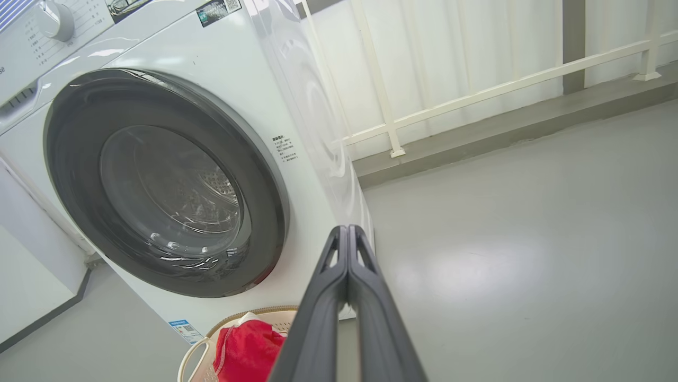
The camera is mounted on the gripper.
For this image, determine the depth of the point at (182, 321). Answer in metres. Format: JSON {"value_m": 0.745}
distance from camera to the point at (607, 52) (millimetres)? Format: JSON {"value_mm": 1111}
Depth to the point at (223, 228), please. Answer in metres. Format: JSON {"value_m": 0.615}
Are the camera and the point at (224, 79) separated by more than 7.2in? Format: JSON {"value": true}
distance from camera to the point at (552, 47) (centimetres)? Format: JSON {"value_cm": 116.2}
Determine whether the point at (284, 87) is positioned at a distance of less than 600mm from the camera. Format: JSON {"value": true}
